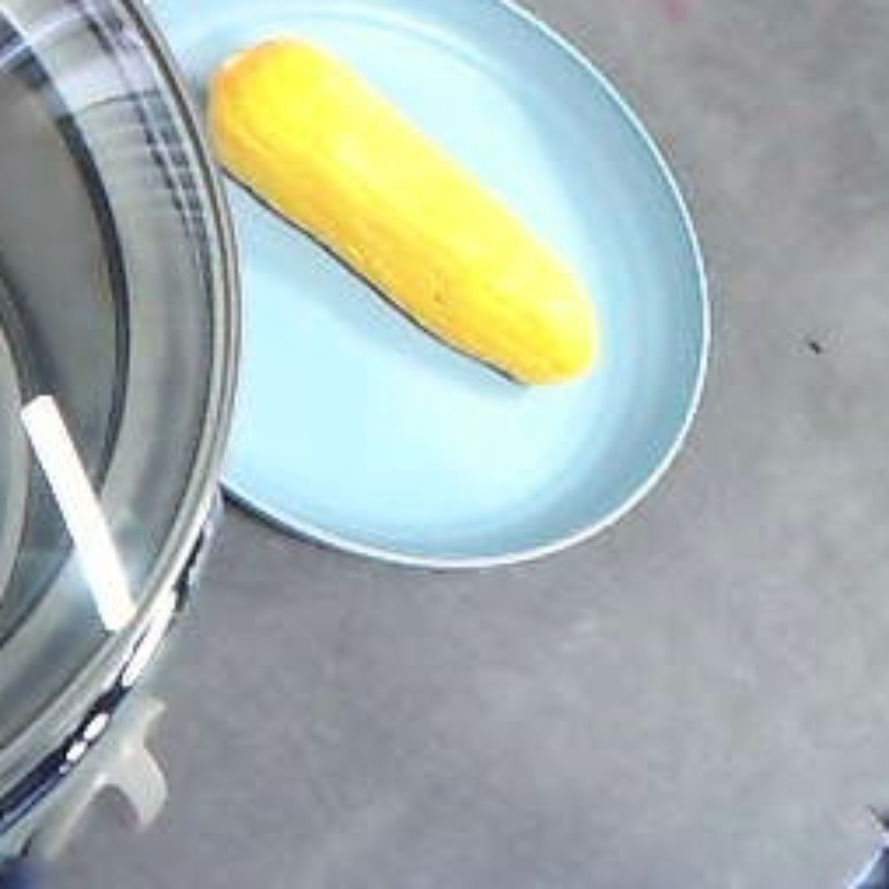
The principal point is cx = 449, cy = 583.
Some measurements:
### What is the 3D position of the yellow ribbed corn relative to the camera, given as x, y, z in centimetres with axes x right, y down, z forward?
(-3.6, -12.3, 44.6)

